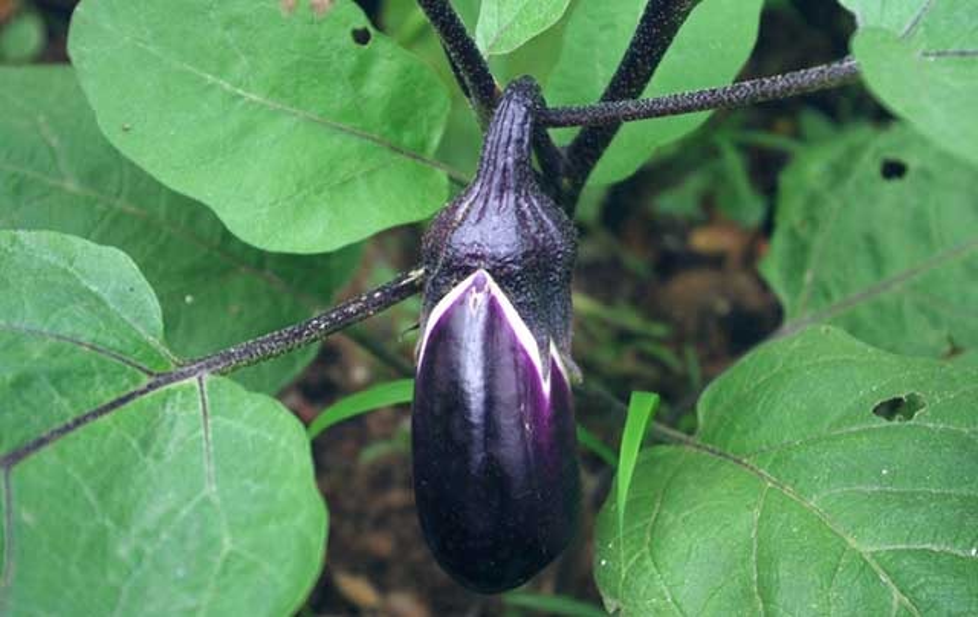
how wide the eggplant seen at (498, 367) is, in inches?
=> Maybe 2in.
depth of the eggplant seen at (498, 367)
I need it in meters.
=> 0.58m.
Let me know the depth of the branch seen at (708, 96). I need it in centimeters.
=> Roughly 59cm.
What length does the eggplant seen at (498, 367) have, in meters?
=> About 0.16m.
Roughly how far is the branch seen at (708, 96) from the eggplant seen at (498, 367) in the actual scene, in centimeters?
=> My estimate is 11cm.
